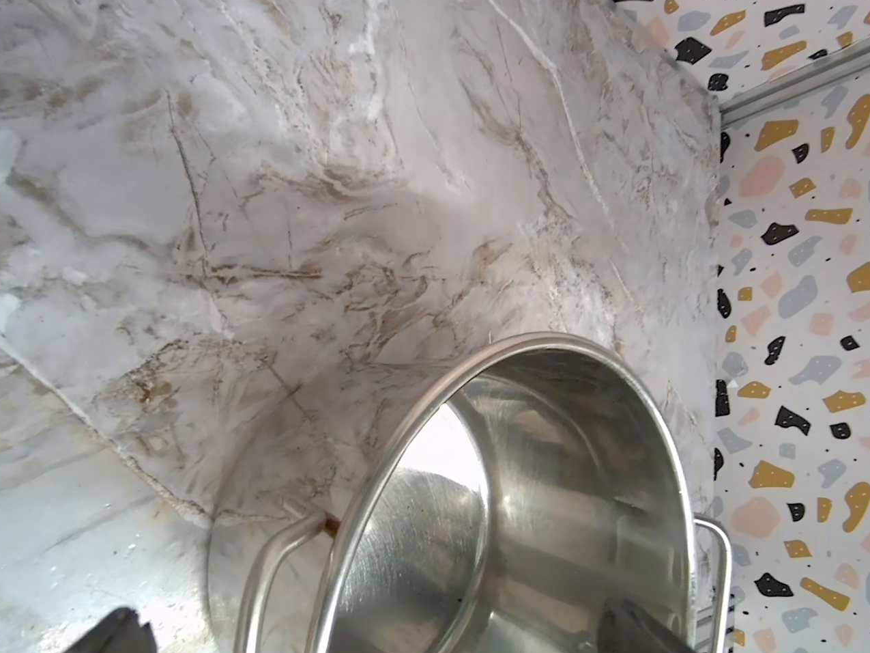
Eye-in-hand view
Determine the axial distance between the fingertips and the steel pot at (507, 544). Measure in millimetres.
222
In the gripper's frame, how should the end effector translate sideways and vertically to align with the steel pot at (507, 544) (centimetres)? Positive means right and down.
(11.2, 21.4)
